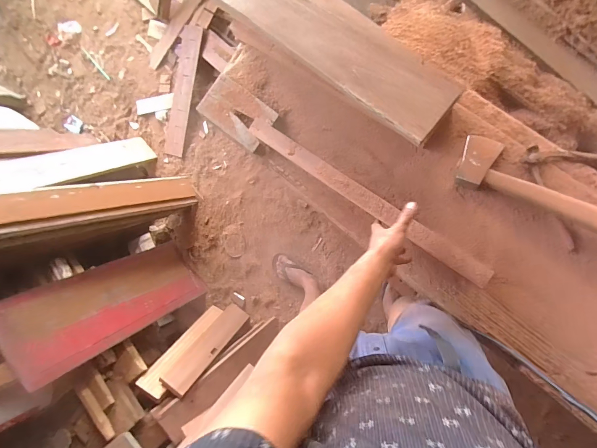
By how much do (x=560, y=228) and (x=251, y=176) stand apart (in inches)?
44.54

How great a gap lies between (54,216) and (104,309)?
37.6 cm

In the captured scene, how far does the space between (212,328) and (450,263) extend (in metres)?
1.141

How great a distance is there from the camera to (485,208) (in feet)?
2.200

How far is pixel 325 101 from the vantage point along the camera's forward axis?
2.496ft

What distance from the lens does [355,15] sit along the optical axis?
22.26 inches

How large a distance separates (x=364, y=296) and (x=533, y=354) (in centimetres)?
46.6

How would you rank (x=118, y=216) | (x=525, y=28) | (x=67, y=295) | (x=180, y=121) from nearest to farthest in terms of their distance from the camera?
(x=525, y=28) < (x=67, y=295) < (x=118, y=216) < (x=180, y=121)

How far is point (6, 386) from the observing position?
89.7 cm

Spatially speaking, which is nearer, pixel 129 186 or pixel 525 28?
pixel 525 28

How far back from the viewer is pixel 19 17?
172.6 cm

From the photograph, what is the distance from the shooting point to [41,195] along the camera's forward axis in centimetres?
106.0

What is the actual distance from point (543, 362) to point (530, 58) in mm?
692

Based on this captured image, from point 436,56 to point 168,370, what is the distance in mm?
1354

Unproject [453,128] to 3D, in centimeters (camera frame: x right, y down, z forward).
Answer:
(34.4, -21.1, 68.9)

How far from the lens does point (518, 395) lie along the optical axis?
1.269 meters

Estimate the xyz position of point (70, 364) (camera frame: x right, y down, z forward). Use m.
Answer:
(-0.726, 0.451, 0.991)

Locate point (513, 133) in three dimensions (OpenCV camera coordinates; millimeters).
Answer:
(472, -199, 681)

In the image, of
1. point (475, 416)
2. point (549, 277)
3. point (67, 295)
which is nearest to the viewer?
point (475, 416)

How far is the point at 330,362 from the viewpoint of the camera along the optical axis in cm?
37.1

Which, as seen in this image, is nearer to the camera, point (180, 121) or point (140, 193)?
point (140, 193)

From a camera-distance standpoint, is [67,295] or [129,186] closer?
[67,295]

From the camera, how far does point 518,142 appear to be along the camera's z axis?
26.35 inches
